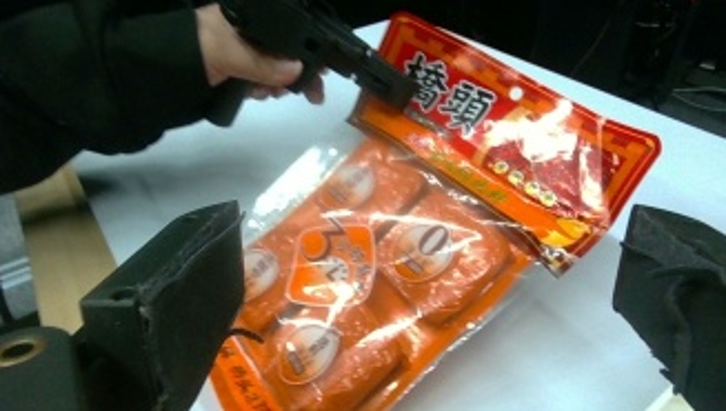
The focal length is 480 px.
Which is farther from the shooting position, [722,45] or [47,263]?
[722,45]

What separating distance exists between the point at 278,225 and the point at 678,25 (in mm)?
1712

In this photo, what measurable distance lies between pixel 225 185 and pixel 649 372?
0.336 m

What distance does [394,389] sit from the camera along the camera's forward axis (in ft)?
0.787

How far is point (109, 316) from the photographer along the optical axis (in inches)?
2.45

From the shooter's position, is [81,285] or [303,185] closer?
[303,185]

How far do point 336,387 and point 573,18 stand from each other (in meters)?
1.532

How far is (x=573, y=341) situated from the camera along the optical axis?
0.278m

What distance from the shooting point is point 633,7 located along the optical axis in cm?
142.4

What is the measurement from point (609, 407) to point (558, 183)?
0.398ft

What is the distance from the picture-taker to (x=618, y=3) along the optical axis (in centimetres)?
141.7

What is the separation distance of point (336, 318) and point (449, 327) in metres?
0.060

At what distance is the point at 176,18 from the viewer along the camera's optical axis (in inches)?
12.09

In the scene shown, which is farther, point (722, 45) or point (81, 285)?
point (722, 45)

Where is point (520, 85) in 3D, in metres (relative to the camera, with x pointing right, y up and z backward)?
(0.095, 0.072, -0.288)

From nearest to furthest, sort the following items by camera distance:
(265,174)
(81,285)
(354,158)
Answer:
1. (354,158)
2. (81,285)
3. (265,174)

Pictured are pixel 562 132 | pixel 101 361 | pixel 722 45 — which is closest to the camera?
pixel 101 361

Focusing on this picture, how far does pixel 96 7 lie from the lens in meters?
0.300

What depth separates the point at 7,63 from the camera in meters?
0.296

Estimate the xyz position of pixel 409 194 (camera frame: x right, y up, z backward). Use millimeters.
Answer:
(28, 7, -291)

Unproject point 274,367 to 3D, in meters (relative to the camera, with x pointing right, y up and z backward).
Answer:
(-0.046, -0.084, -0.252)

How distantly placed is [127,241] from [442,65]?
0.263m

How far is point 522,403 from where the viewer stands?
0.821ft
